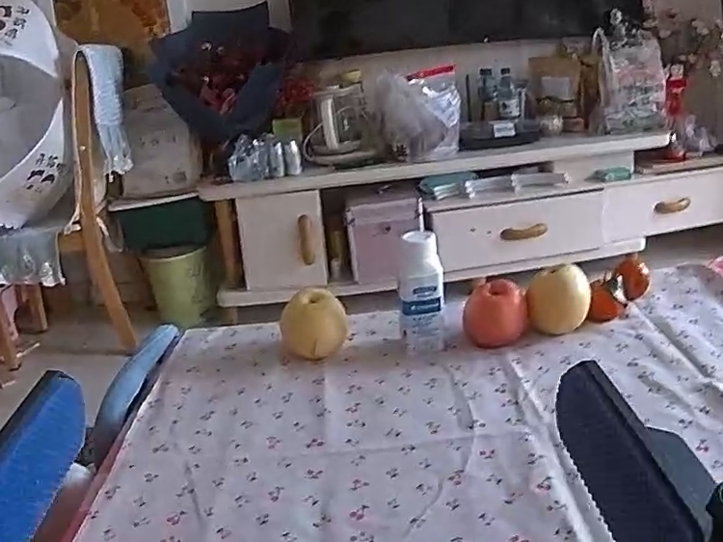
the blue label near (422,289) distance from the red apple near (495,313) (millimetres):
86
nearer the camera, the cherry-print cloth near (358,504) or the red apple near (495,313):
cherry-print cloth
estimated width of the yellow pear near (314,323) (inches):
3
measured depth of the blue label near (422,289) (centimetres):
64
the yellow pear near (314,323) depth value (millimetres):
664
